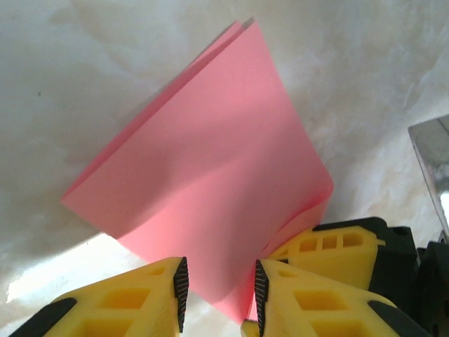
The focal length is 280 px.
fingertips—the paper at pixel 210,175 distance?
4 cm
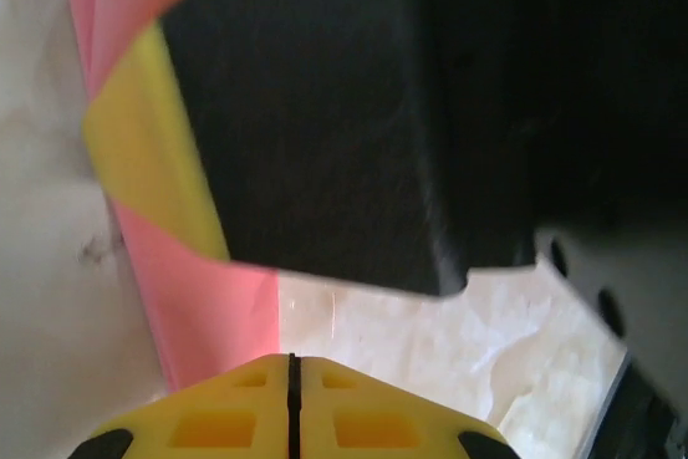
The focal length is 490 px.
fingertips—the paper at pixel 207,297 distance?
3 cm
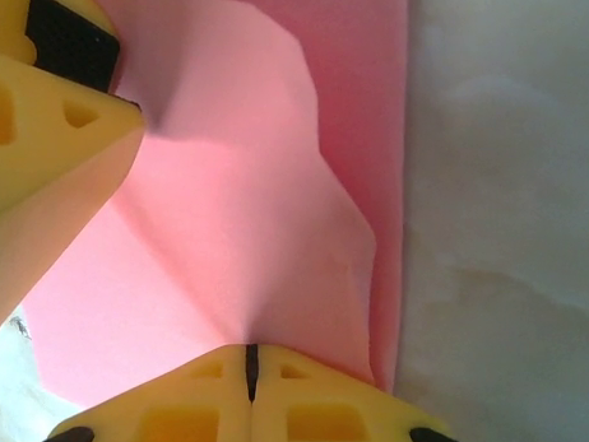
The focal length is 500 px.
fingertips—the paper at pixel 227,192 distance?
4 cm
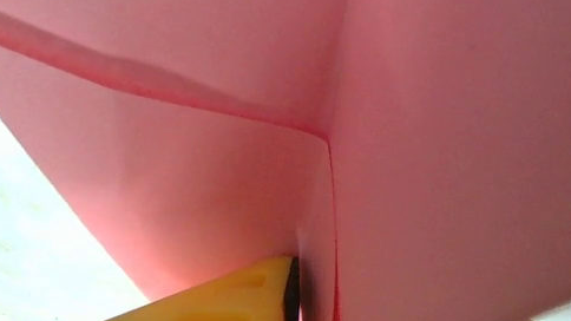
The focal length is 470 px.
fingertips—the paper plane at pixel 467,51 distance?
6 cm
